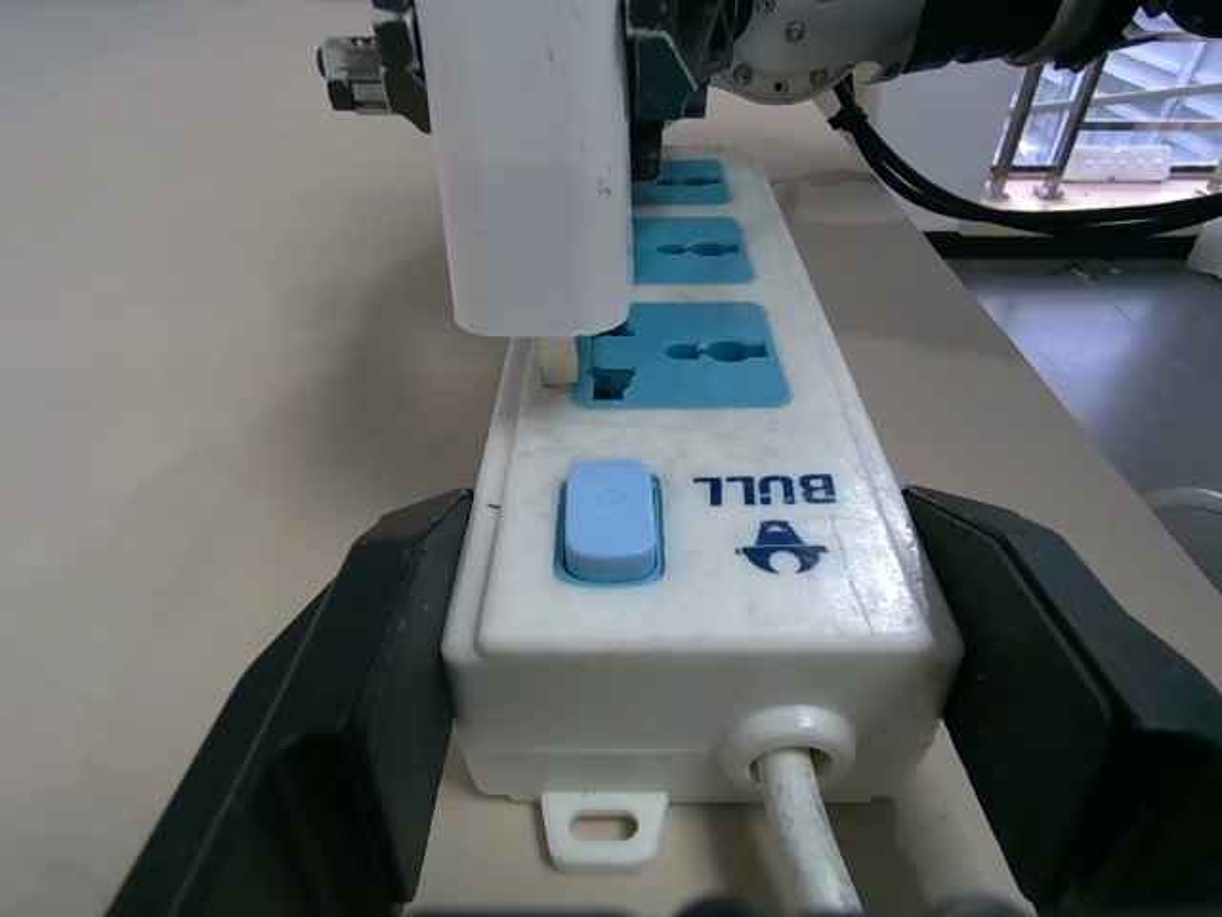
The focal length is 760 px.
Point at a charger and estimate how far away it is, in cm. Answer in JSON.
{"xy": [529, 174], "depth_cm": 8.1}
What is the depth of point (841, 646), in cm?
8.0
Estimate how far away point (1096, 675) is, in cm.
6.2
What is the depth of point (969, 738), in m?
0.080
